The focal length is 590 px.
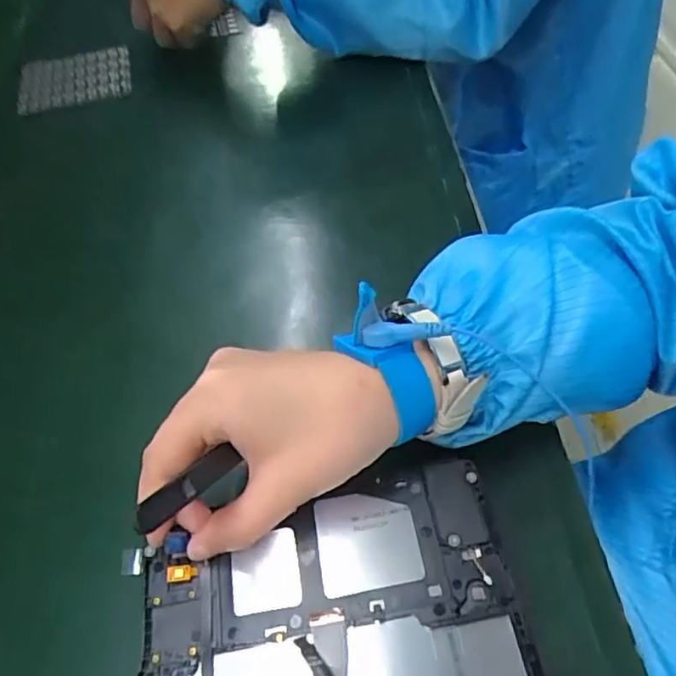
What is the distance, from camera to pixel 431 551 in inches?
9.68

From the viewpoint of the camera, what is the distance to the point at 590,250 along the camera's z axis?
11.95 inches

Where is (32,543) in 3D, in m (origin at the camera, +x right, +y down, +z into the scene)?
(-0.315, 0.212, 0.608)

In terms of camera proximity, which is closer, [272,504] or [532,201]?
[272,504]

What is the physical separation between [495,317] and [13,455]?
0.53 m

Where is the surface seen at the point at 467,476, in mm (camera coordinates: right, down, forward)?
(58, 62, 262)

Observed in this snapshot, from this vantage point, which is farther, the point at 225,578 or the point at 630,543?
the point at 630,543

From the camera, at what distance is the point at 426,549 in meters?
0.25

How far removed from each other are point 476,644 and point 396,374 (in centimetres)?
10.9

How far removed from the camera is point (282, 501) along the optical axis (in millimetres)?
242

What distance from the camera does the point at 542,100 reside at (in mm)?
636

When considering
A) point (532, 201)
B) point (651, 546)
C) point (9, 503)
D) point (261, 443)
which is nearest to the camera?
point (261, 443)

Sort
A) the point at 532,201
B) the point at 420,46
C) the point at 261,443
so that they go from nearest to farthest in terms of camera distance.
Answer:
1. the point at 261,443
2. the point at 420,46
3. the point at 532,201

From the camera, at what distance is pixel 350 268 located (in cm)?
42.0

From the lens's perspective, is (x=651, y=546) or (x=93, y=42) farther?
(x=93, y=42)

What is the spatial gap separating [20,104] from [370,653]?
527mm

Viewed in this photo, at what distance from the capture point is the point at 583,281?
27.0 cm

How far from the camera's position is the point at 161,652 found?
231 mm

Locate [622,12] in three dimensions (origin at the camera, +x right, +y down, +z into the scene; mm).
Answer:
(281, -321, 580)

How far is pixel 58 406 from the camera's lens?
597mm

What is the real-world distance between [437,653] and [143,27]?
52.7 centimetres
